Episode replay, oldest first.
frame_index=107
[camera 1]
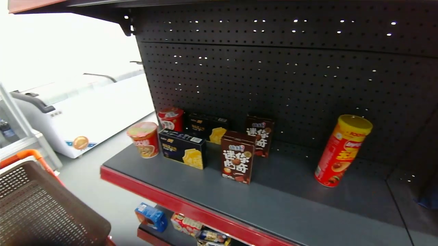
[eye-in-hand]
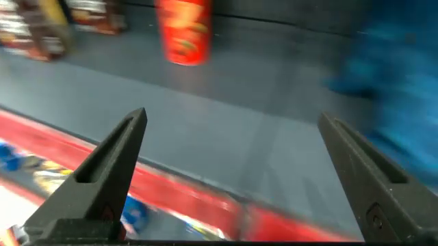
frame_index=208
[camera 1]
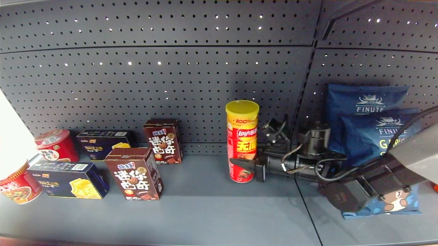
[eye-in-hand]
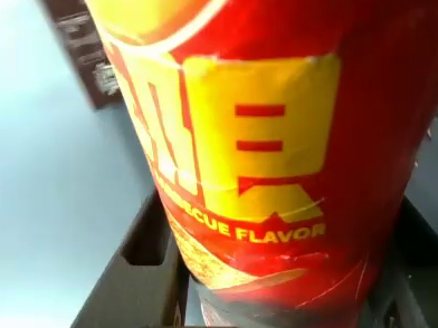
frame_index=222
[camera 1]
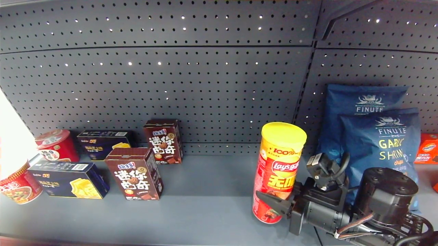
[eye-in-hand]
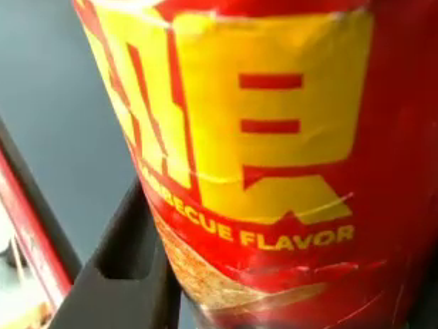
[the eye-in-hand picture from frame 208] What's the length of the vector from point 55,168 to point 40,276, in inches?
3.8 in

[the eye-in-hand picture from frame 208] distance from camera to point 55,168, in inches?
12.4 in

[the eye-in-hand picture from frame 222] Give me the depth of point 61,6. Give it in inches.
17.9 in

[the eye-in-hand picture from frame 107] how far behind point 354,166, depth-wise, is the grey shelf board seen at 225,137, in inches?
7.5 in

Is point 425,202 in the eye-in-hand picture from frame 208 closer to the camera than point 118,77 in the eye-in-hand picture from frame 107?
yes

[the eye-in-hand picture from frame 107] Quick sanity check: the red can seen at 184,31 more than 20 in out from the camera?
no

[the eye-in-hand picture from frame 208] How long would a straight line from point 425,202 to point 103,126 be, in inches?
10.7 in

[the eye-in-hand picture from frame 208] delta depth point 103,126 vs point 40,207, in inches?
2.1 in

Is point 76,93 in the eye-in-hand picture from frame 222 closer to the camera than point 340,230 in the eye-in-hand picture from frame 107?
no

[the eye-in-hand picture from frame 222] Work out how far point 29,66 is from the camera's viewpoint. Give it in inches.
15.8 in

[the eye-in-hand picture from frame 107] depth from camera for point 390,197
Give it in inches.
2.8 in

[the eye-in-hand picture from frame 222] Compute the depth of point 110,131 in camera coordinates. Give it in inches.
13.0 in

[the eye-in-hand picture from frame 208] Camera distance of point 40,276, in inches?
9.9 in

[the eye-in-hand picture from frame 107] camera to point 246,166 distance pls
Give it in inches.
9.8 in

